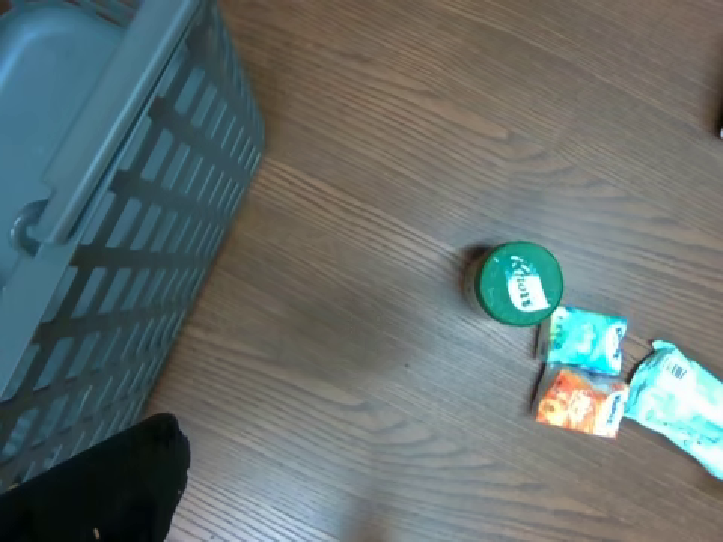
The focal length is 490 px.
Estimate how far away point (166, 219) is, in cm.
27.3
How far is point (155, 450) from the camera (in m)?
0.084
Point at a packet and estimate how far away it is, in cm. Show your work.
Location: (683, 404)
Endpoints: (672, 440), (715, 376)
Size in the image = sqrt((715 - 672)^2 + (440 - 376)^2) = 77 px
Physical size ≈ 7.1 cm
Distance = focal length * physical size / size in the image = 490 * 7.1 / 77 = 45.2 cm
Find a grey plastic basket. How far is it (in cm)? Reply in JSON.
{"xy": [107, 122], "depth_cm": 16.4}
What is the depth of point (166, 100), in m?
0.217
